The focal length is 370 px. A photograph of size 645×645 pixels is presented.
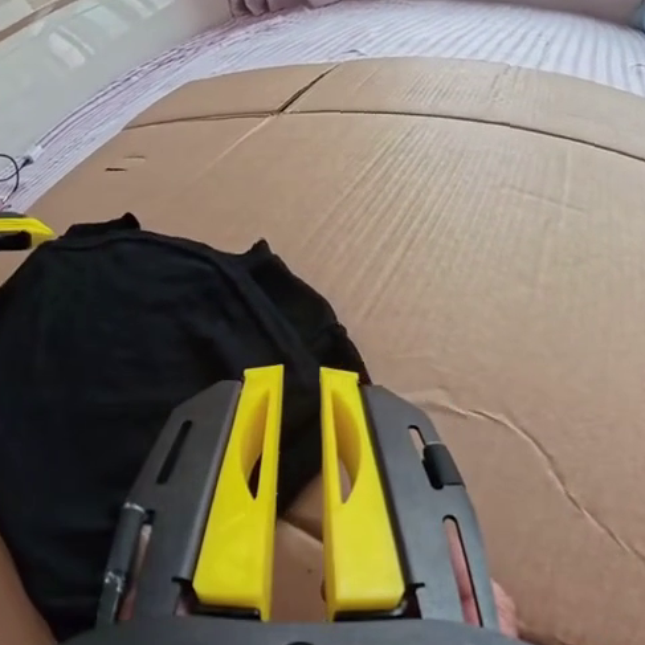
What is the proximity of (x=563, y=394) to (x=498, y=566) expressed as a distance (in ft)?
0.475

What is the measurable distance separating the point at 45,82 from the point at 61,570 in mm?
2147

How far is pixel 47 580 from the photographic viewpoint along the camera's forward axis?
7.87 inches

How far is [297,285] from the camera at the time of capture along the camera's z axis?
0.379 m

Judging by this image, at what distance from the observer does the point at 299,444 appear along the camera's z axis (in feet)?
0.913

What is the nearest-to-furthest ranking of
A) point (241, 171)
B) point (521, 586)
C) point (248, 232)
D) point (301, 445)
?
point (521, 586) < point (301, 445) < point (248, 232) < point (241, 171)

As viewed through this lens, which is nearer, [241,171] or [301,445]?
[301,445]

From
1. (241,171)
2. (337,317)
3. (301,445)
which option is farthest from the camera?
(241,171)

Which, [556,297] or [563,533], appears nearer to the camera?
[563,533]

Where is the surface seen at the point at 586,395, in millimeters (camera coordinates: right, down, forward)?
(216, 52, 257)

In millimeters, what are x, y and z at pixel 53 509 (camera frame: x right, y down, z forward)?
(-246, 164, 254)

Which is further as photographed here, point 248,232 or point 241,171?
point 241,171

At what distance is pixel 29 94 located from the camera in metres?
1.283

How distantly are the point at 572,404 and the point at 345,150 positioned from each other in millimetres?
499

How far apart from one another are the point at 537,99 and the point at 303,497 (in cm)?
80.1

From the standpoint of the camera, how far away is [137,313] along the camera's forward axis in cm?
41.7

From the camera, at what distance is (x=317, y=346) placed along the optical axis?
0.326m

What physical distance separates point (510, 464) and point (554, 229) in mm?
284

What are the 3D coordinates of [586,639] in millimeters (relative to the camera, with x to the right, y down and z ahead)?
(180, 197, 149)

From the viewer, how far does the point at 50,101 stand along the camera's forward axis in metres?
1.384

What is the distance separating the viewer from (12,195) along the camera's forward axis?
3.543ft

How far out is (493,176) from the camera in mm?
463

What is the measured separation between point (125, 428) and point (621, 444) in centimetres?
43.1
